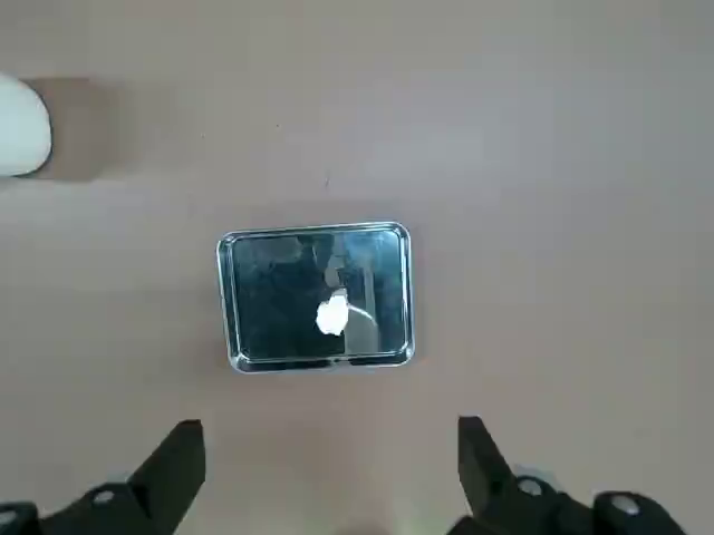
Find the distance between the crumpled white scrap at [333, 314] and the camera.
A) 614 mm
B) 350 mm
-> A
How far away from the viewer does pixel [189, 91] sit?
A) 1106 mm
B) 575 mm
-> B
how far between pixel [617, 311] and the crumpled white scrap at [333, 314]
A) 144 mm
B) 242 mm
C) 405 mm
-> C
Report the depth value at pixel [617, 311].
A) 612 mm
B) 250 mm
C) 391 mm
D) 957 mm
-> A
